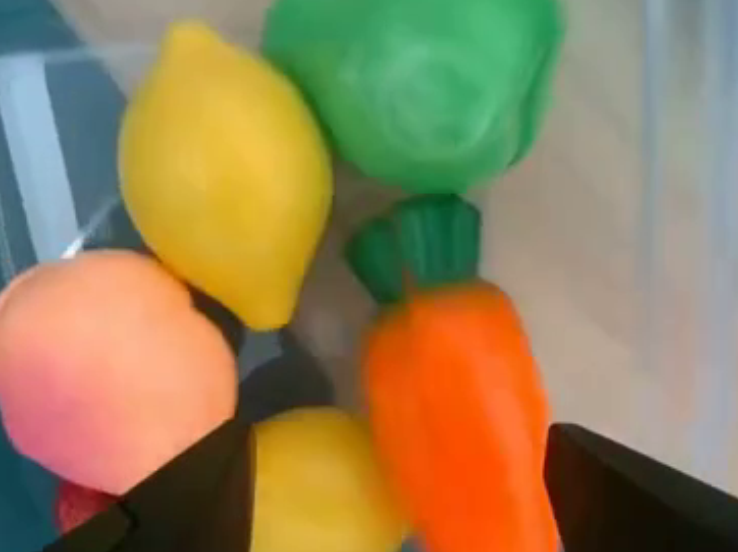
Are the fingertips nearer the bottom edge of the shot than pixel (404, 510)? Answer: no
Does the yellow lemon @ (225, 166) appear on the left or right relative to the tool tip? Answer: left
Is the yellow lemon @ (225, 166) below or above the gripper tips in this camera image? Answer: above
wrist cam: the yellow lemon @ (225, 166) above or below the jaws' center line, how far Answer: up 42 mm
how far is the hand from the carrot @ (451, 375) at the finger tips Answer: 32 mm
